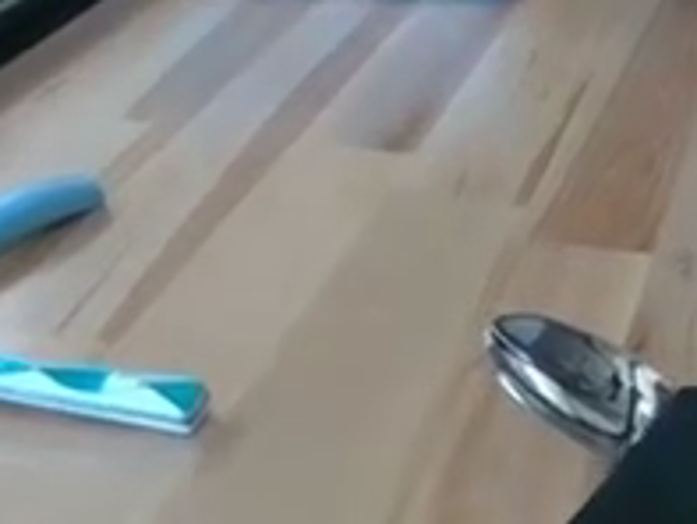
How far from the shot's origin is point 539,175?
0.37 m

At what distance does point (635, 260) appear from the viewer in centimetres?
32.2

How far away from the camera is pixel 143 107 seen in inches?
17.57

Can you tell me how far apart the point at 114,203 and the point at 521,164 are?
129 mm

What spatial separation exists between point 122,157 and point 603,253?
0.17 m

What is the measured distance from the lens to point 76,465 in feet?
0.95

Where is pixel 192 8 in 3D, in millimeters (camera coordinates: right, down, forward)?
(-64, -109, 522)

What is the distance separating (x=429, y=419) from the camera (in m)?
0.28

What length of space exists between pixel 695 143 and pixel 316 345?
0.15 m

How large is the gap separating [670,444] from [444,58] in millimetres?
377

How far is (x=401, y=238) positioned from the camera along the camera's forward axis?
13.75 inches

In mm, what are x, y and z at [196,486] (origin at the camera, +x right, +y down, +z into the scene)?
(-33, 51, 277)

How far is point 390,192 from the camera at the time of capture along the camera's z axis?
14.64 inches

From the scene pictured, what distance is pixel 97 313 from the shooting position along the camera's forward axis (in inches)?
13.42

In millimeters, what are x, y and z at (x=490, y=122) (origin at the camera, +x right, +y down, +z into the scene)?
(50, -49, 402)

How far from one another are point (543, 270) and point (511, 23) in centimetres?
17.8

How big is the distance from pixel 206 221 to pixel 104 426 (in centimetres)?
9.2

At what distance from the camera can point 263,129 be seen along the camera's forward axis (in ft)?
1.38
